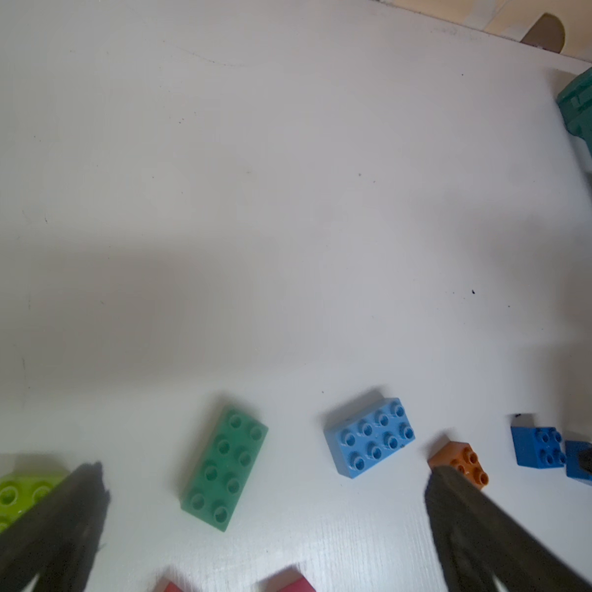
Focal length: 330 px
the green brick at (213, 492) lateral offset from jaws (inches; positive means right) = -1.3
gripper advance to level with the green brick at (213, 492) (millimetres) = 69
